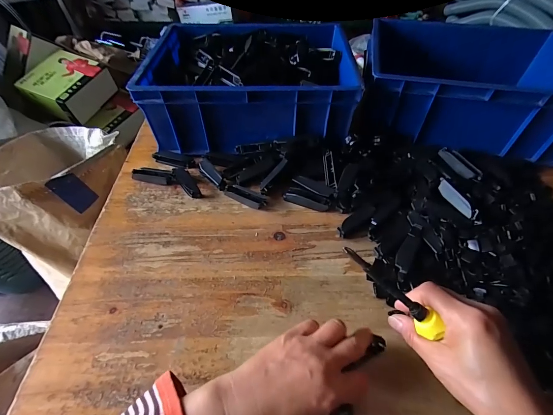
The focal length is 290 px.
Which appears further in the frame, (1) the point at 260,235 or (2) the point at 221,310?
(1) the point at 260,235

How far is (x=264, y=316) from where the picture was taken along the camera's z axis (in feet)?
1.075

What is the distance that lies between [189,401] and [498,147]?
0.572 metres

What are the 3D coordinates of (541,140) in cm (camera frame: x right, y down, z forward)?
(42.0, -10.6, 46.0)

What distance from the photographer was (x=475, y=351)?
211mm

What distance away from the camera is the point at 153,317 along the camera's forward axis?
12.88 inches

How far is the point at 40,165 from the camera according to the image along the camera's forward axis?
2.786 ft

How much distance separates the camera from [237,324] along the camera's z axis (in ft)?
1.056

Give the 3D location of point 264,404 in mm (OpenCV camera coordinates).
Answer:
(-9, 146, 215)

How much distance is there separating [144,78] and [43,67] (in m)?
1.066

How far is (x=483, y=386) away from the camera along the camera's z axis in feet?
0.667

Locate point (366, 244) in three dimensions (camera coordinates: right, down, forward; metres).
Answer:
(0.121, 0.050, 0.388)

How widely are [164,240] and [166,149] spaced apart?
0.179 meters

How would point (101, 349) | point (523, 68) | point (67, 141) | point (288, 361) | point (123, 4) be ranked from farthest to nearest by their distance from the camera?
point (123, 4) → point (67, 141) → point (523, 68) → point (101, 349) → point (288, 361)

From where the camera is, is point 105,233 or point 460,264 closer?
point 460,264

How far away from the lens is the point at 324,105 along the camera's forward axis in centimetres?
43.2

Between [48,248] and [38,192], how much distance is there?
0.576 feet

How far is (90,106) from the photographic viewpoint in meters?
1.151

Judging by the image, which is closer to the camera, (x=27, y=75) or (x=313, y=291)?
(x=313, y=291)

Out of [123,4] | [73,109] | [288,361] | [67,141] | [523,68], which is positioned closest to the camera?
[288,361]

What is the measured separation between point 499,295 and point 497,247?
0.059 m

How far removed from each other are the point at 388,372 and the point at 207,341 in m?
0.187

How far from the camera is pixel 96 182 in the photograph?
638 mm
